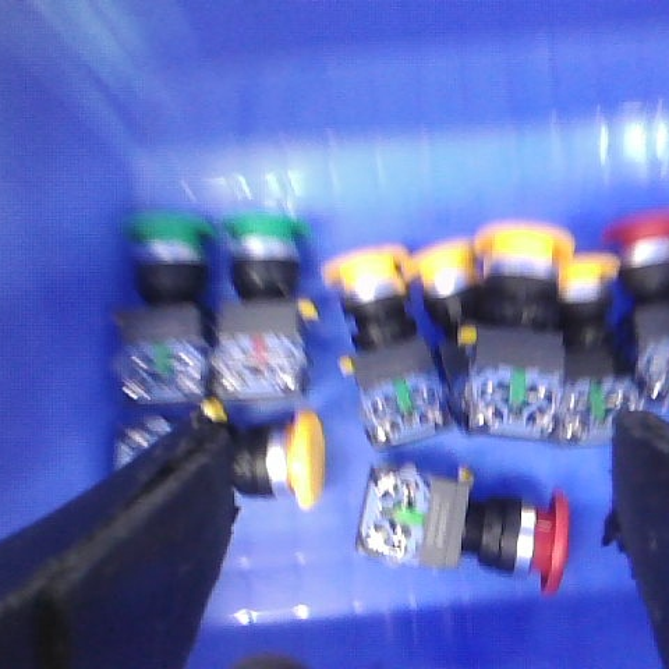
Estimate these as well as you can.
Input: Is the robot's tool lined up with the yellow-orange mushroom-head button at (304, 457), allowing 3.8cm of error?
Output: no
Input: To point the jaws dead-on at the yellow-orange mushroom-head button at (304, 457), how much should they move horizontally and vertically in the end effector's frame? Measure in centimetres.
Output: Shift 3.9cm left and 7.4cm down.
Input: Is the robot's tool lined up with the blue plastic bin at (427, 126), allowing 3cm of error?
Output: no
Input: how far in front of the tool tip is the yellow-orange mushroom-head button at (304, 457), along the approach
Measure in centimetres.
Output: Around 12.8cm forward.
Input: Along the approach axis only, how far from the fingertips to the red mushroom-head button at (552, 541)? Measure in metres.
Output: 0.120m or so.
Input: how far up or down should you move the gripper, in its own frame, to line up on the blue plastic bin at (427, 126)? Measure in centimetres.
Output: Move 4.1cm up.
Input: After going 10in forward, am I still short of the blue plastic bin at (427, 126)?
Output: no
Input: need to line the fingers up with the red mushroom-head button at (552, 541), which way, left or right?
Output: Looks like right.
